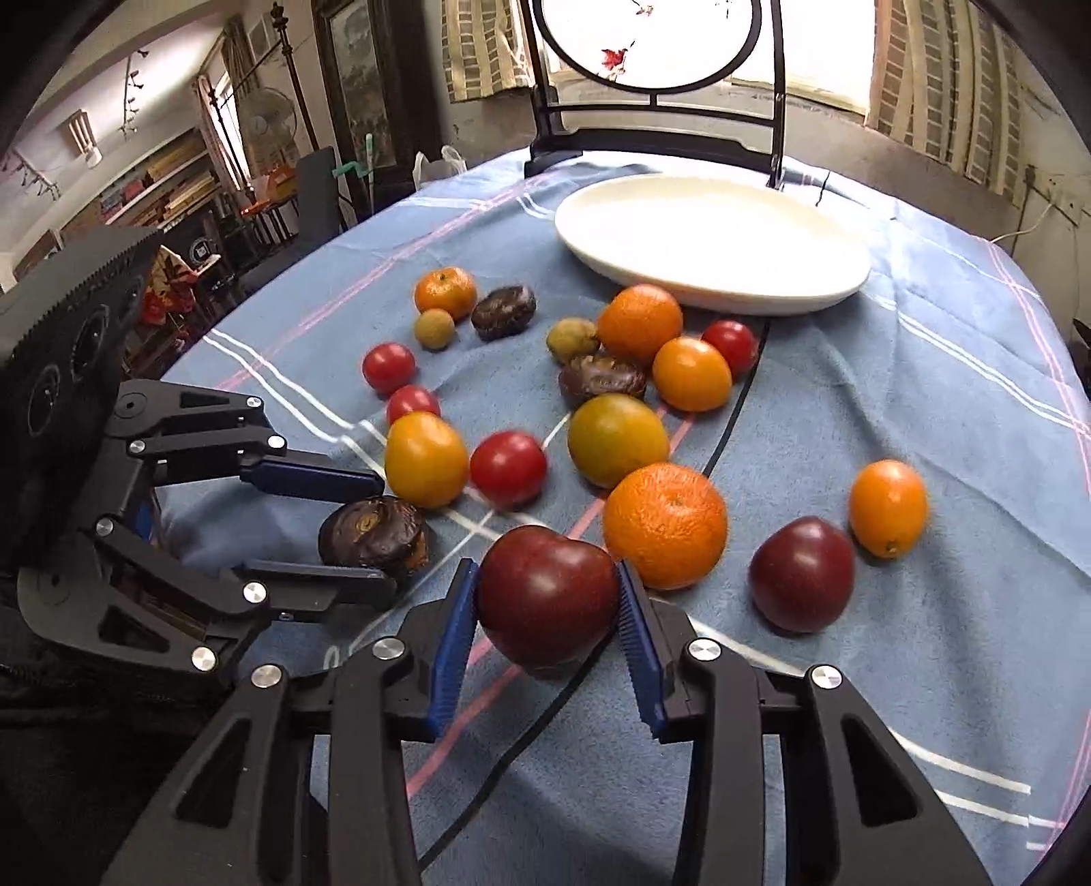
Question: Out of the orange at pixel column 665, row 525 and the dark red plum at pixel column 546, row 593, which is closer in?
Answer: the dark red plum

Question: 0.07 m: is the dark red plum at pixel column 546, row 593 wider than that?
Answer: no

